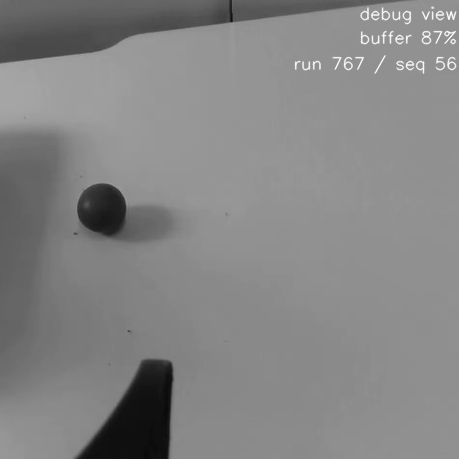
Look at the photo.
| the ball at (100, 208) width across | 1.6 in |
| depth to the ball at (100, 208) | 18.3 in |
